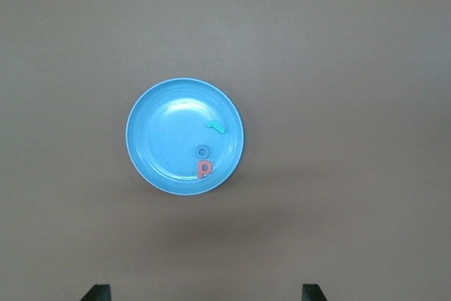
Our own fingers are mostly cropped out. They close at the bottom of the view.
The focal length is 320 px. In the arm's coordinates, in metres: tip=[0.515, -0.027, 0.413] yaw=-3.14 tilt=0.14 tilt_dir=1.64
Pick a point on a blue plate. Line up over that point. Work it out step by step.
Blue plate: at (185, 131)
Where the gripper would land: (219, 149)
Gap right in the picture ~ -0.058 m
Gap up in the picture ~ 0.032 m
Picture right, in the arm's axes = (cos(yaw), sin(yaw)) = (cos(-3.14), sin(-3.14)) = (-1.000, -0.002)
Picture up, in the arm's axes = (-sin(yaw), cos(yaw)) = (0.002, -1.000)
Move = gap right * picture right + gap up * picture up = -0.058 * (-1.000, -0.002) + 0.032 * (0.002, -1.000) = (0.058, -0.032) m
Goal = tip + move = (0.515, -0.027) + (0.058, -0.032) = (0.573, -0.059) m
Distance to move = sqrt(0.058**2 + (-0.032)**2) = 0.066 m
Lined up before moving (within 0.02 m)? 0.066 >= 0.02, so no
